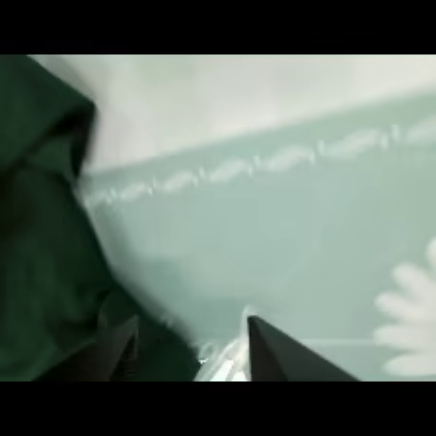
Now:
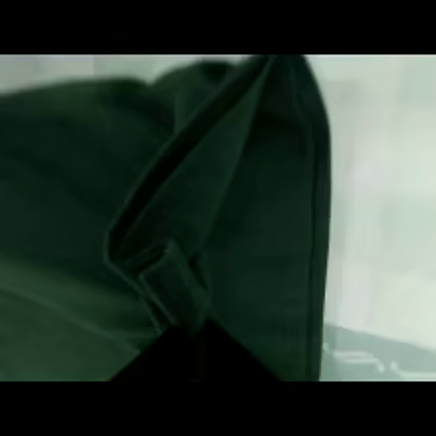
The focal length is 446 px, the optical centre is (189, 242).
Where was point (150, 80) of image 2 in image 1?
out of view
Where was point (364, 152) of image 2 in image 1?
out of view
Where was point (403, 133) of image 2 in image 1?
out of view
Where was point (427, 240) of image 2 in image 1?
out of view
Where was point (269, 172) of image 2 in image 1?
out of view
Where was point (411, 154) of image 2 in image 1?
out of view
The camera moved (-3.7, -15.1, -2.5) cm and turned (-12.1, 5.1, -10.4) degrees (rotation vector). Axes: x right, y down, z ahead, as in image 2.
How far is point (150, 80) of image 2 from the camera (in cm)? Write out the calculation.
Same point in image 1: out of view, so can't triangulate
Estimated depth ≈ 24.4 cm
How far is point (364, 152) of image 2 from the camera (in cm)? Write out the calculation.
Same point in image 1: out of view, so can't triangulate
Estimated depth ≈ 21.0 cm
